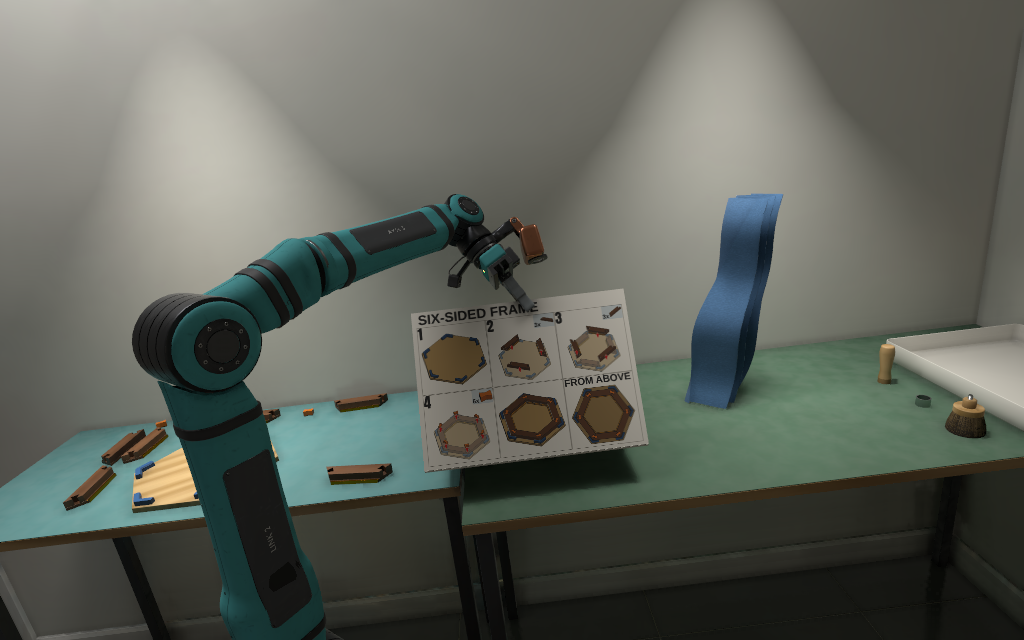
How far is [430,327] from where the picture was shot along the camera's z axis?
3.497ft

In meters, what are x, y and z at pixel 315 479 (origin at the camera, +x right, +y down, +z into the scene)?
(-0.418, 0.339, 1.165)

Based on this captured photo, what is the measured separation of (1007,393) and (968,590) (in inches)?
34.25

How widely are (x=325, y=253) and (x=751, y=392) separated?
40.46 inches

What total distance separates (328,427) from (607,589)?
3.478ft

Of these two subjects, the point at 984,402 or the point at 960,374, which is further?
the point at 960,374

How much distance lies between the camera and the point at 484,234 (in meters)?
1.077

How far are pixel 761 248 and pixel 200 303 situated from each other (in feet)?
3.511

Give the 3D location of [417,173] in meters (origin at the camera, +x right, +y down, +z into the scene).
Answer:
(-0.237, -0.367, 1.374)

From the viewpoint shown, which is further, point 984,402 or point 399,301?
point 399,301

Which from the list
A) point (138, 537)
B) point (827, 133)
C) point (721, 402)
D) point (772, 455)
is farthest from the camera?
point (138, 537)

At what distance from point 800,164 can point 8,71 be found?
75.51 inches

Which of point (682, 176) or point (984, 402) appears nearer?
point (984, 402)

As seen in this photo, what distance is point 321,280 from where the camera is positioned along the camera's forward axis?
2.643 ft

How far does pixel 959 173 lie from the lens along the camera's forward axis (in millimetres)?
1434

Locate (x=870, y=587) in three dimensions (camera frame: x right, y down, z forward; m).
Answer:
(1.115, 0.832, 1.703)

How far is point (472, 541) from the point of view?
5.640 feet

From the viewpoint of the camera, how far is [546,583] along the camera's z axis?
1.764m

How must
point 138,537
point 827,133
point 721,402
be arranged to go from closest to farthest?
1. point 721,402
2. point 827,133
3. point 138,537

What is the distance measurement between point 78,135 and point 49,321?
1.642 ft

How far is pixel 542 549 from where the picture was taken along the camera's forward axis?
174.0cm

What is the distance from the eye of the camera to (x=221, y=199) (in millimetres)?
1372

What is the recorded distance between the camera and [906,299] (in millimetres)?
1535
